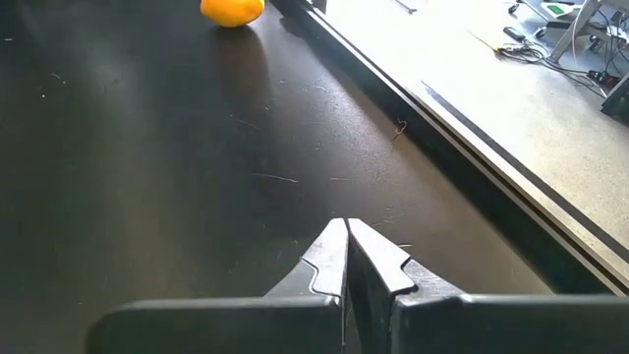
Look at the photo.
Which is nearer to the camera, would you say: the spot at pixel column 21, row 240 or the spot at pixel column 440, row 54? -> spot at pixel column 21, row 240
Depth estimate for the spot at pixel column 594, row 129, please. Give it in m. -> 1.930
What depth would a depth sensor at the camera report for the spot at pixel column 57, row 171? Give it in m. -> 0.233
